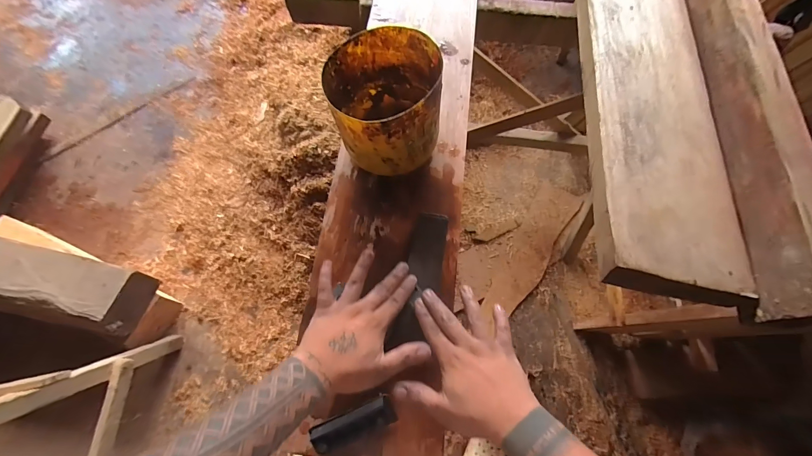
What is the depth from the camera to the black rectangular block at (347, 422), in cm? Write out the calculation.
Opposite edges: (311, 445), (392, 406)
Real size across the view ≈ 11.4 cm
Apparent size = √((392 - 311)² + (445 - 406)²) = 90 px
Focal length ≈ 350 px
Distance from the camera = focal length · real size / apparent size = 350 · 11.4 / 90 = 44.3 cm
